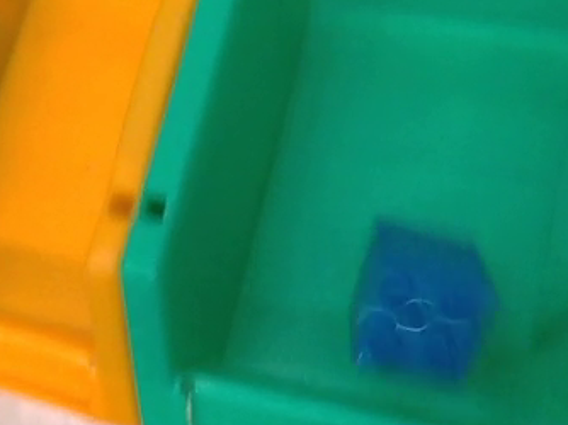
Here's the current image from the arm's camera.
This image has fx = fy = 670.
Looking through the camera, the surface at (512, 345) is about eight inches away.
Looking through the camera, the surface at (199, 158) is about seven inches away.
Looking through the camera, the surface at (551, 16) is about nine inches away.
Looking through the camera, the surface at (339, 220) is about nine inches away.
Looking through the camera, the surface at (147, 106) is about seven inches away.
Looking through the camera, the surface at (39, 177) is about ten inches away.
